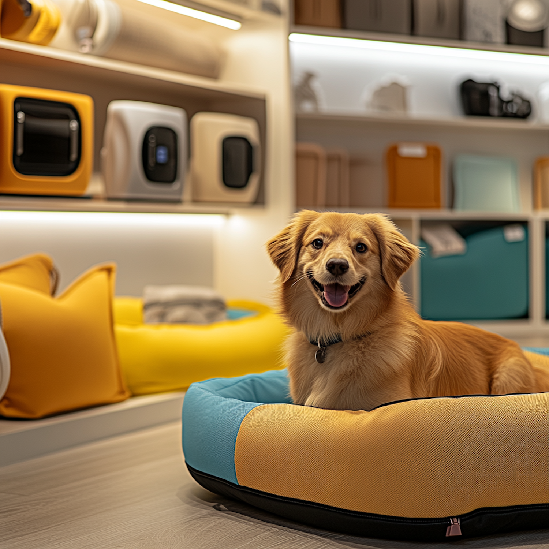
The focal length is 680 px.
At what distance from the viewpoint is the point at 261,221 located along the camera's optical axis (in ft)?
12.4

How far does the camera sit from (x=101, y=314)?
2461 mm

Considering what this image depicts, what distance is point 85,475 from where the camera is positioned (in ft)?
6.48

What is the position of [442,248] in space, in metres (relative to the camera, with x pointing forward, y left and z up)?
(4.19, -1.04, 0.16)

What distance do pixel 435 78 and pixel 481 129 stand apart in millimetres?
469

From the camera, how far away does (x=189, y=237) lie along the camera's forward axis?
3.97 metres

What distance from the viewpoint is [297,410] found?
1587 millimetres

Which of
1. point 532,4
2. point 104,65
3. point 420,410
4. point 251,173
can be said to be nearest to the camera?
point 420,410

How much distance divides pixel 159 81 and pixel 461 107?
2240 mm

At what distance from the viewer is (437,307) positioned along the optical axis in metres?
4.20

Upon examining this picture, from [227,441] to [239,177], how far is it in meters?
2.12

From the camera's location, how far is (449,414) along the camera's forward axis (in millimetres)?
1444

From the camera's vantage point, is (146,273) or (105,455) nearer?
(105,455)

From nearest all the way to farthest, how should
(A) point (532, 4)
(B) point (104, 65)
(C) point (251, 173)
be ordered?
(B) point (104, 65)
(C) point (251, 173)
(A) point (532, 4)

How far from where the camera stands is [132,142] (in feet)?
10.1

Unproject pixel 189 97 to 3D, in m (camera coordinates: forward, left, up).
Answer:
(3.83, 0.48, 1.00)

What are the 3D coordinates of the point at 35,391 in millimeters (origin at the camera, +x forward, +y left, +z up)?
(2191, 773, -380)

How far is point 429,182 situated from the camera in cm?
422

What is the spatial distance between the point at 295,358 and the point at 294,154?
2.25m

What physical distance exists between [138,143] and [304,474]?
2033 mm

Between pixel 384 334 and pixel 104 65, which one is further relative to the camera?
pixel 104 65

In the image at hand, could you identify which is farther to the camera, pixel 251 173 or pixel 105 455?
pixel 251 173

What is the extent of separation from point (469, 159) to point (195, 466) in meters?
3.38
